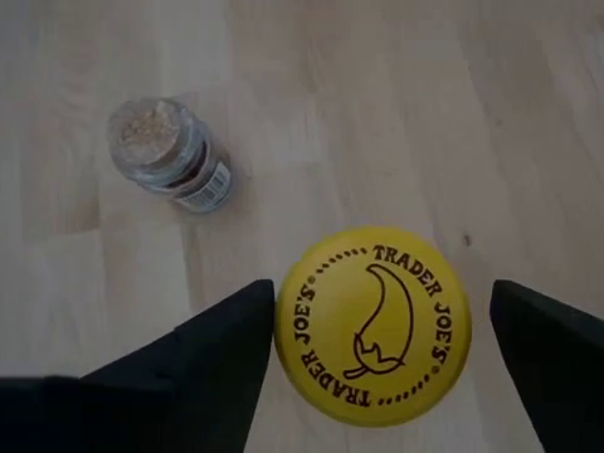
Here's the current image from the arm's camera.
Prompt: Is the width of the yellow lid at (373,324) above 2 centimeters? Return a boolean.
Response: true

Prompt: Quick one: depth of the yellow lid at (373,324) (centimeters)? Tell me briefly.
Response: Close to 8.8 centimeters.

